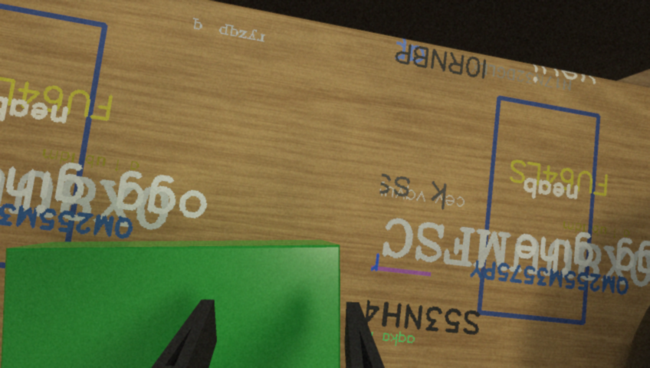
With respect to the fingers, the box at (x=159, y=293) is located on the left.
To face the point at (x=585, y=122) head-on, the arm should shift in its camera frame up.
From the current fingertip position, the point at (x=232, y=84) is reached by moving 0.026 meters left, 0.049 meters up and 0.090 meters forward.
In the gripper's forward direction, the gap from the tips to the point at (x=585, y=122) measures 0.112 meters.
In the photo, the point at (x=585, y=122) is found to the right of the gripper.
Aligning the TCP with the point at (x=581, y=295) requires a shift to the right.
The along-axis distance from the fingertips to the box works out to 0.021 meters.
